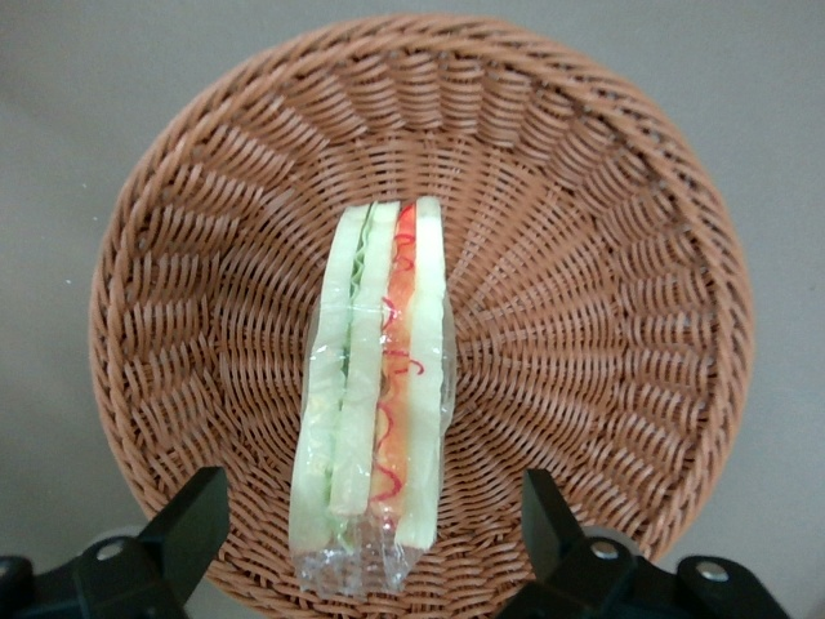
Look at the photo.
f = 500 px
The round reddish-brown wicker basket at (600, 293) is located 15 cm from the end effector's fingertips.
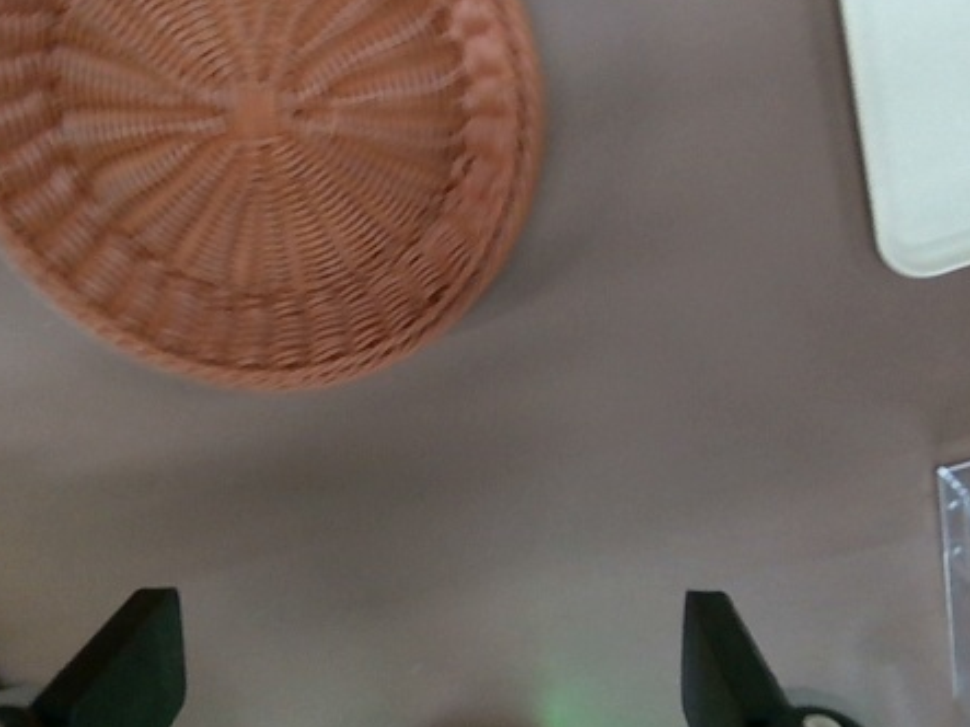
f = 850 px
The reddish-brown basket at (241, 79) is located 36 cm from the end effector's fingertips.
